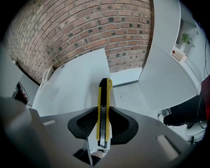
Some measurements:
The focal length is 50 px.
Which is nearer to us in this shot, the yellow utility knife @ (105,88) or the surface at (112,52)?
The yellow utility knife @ (105,88).
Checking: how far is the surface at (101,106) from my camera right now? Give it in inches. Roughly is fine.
The surface at (101,106) sits about 4 inches away.
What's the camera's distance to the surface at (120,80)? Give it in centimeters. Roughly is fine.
Maybe 85 centimeters.
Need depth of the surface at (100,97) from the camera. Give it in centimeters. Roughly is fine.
The surface at (100,97) sits about 11 centimeters away.
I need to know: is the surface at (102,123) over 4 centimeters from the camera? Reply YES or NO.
YES
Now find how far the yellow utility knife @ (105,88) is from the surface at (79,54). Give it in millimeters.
Around 529 millimeters, point to point.
